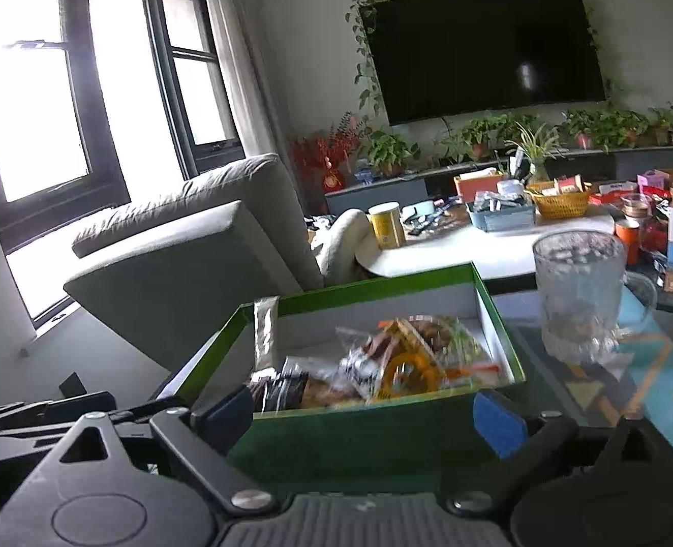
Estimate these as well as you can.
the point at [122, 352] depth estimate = 1.2m
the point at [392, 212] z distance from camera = 1.0m
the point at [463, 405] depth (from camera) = 0.2m
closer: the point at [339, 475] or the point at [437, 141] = the point at [339, 475]
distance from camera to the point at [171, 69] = 1.8m
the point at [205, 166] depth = 2.1m
